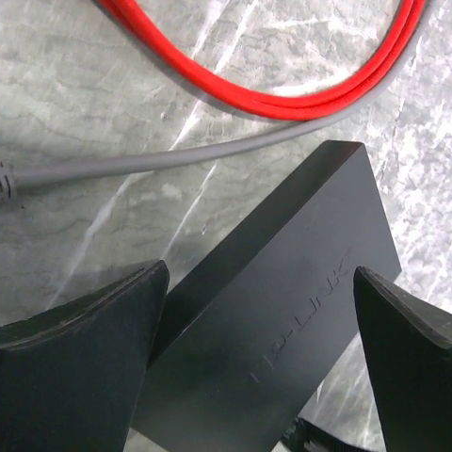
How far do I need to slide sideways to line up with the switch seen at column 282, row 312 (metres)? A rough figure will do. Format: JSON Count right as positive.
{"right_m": 0.01}
